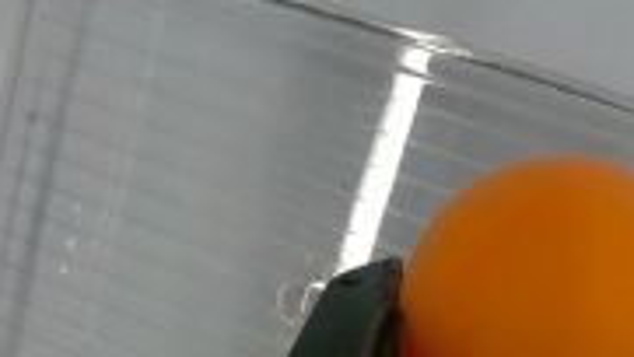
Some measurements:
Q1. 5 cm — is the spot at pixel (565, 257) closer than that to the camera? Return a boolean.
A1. False

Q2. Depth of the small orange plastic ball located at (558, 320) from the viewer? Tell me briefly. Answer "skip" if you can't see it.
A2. It's 6.9 cm away.

